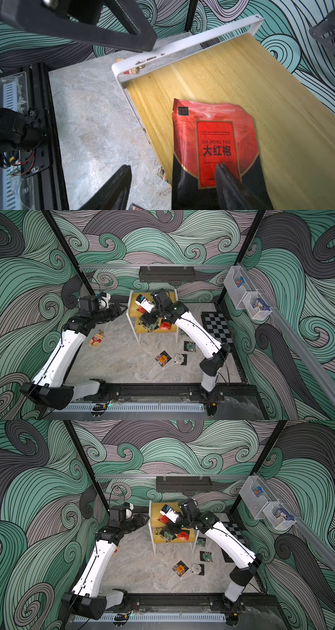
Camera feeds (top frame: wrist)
Quick one: in the hand's frame, is the flat red tea bag seen at <215, 138> up or down from the tool line, and how far?
=> 0.8 in up
Test item: indicate whether the flat red tea bag seen at <215, 138> is located left or right of the gripper.
=> right
How far ahead of the fingertips is the flat red tea bag seen at <215, 138>, measured along the gripper's pointing direction?
=> 0.5 in
